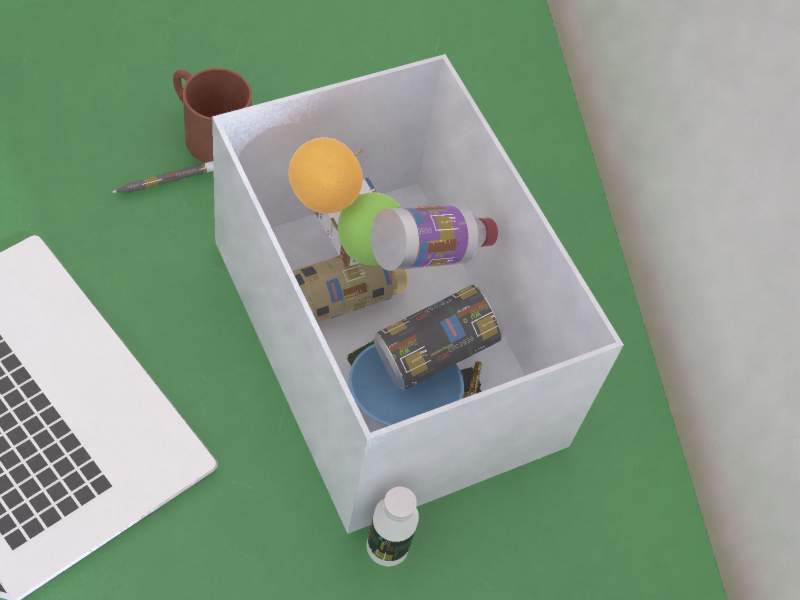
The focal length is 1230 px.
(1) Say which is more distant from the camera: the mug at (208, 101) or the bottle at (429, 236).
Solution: The mug
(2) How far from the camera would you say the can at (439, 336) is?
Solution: Approximately 4.1 feet
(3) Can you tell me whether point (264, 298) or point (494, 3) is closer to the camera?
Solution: Point (264, 298)
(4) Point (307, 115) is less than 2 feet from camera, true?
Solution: No
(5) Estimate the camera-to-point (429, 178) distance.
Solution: Approximately 4.7 feet
